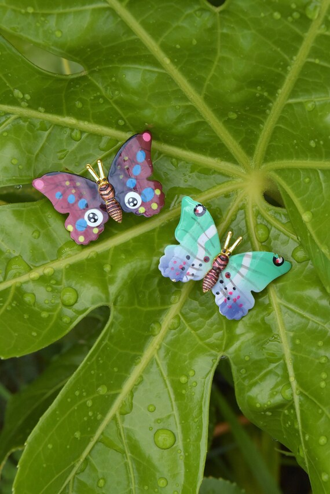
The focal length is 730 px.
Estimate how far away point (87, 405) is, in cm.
22.3
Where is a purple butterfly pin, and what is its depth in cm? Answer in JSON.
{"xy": [106, 190], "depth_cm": 22.2}
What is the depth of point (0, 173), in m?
0.225
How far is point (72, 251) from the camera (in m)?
0.228
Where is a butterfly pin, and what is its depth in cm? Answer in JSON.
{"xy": [217, 263], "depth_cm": 22.4}
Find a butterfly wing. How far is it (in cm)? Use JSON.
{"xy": [136, 177], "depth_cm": 22.2}
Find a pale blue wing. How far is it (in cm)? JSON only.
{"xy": [191, 244], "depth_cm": 22.3}
